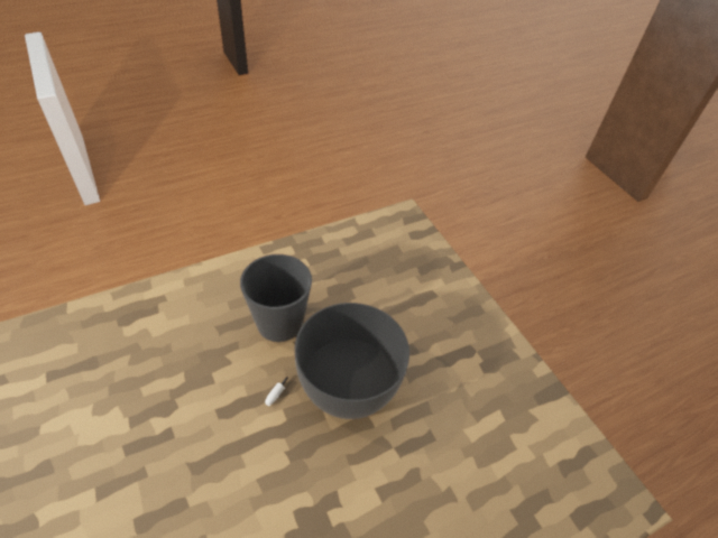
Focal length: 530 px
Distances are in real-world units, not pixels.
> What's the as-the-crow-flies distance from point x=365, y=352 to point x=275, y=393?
125 millimetres.
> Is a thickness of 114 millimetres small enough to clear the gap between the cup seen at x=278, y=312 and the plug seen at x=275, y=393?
No.
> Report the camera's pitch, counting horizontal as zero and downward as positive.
49°.
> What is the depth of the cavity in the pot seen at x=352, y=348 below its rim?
63 millimetres.
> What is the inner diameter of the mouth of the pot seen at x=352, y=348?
128 millimetres.
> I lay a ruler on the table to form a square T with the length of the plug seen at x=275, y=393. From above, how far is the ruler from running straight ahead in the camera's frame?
61°.
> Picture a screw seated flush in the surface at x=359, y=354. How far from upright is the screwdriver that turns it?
0°.
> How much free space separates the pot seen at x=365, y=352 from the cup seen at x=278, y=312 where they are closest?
16 millimetres.
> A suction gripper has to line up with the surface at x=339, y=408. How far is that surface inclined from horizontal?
84°.
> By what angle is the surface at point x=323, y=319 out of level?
86°.
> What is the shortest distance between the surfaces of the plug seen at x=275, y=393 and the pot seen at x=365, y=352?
17 millimetres.
